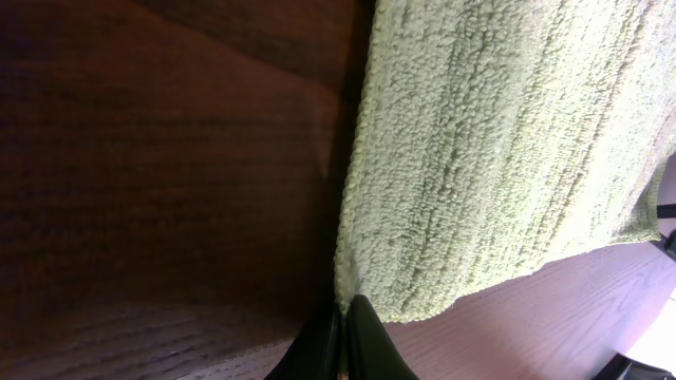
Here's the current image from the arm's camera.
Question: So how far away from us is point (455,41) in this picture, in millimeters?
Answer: 83 mm.

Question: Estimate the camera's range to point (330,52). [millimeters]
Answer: 68 mm.

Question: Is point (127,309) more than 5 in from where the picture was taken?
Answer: No.

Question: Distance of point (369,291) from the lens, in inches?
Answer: 3.9 in.

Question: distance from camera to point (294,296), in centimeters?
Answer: 8.7 cm.

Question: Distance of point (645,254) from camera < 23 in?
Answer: Yes.

